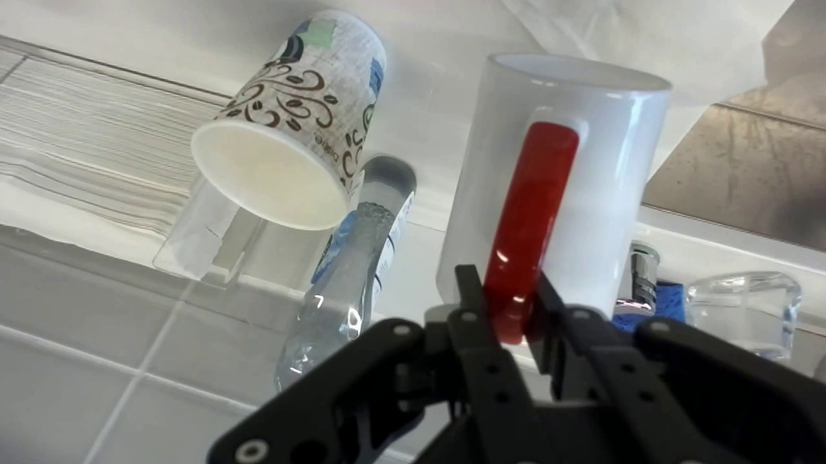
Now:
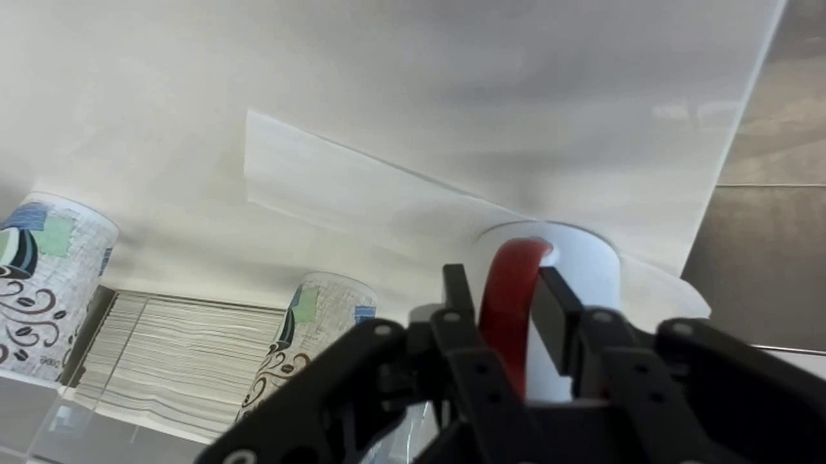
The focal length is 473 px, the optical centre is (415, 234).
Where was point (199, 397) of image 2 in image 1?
[96, 171]
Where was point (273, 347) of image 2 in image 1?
[273, 62]
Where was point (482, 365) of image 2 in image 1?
on the gripper
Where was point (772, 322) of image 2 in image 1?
[724, 206]
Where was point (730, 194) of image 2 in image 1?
hidden
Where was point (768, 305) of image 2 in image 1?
[722, 193]
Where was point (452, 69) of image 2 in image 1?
out of view
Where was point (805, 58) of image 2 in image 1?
out of view
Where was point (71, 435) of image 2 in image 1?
out of view
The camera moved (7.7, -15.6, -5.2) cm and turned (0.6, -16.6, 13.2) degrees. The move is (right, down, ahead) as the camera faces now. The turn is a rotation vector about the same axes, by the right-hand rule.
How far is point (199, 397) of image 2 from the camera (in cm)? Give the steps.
Same point in image 1: (96, 171)
Lens distortion: small
Corrected for the turn = (96, 171) rotated by (-0.6, 16.6, -13.2) degrees = (262, 234)
Parallax in y = 234 - 397 = -163 px
Pixels from centre = 234 - 234 = 0 px
Depth = (focal length * move down - pixels from centre * move ahead) / parallax = (473 * (-15.6) - 0 * (-5.2)) / (-163) = (-7378.8 - 0) / (-163) = -7378.8 / (-163) = 45.3 cm
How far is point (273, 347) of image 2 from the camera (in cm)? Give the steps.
Same point in image 1: (273, 62)
Lens distortion: small
Corrected for the turn = (273, 62) rotated by (-0.6, 16.6, -13.2) degrees = (381, 96)
Parallax in y = 96 - 347 = -251 px
Pixels from centre = 96 - 234 = -138 px
Depth = (focal length * move down - pixels from centre * move ahead) / parallax = (473 * (-15.6) - (-138) * (-5.2)) / (-251) = (-7378.8 - 717.6) / (-251) = -8096.4 / (-251) = 32.3 cm
